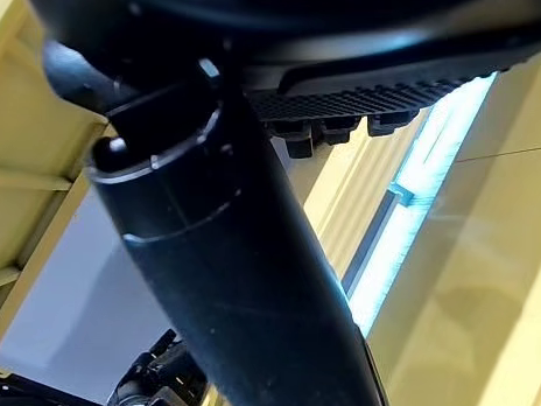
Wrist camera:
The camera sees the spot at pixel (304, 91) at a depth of 6.8 centimetres.
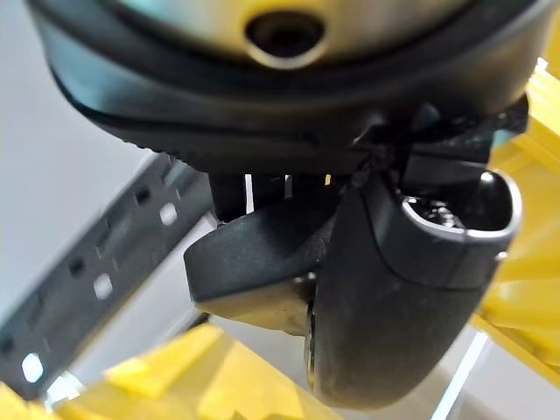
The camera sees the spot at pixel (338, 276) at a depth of 6.9 centimetres.
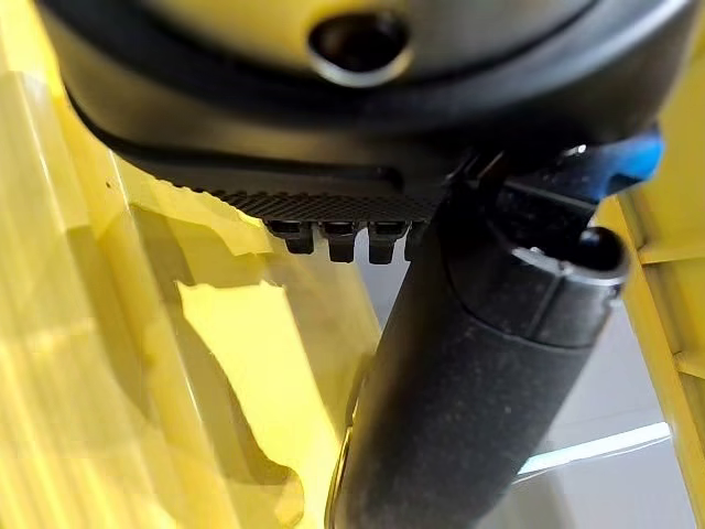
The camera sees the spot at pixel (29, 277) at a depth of 8.9 centimetres.
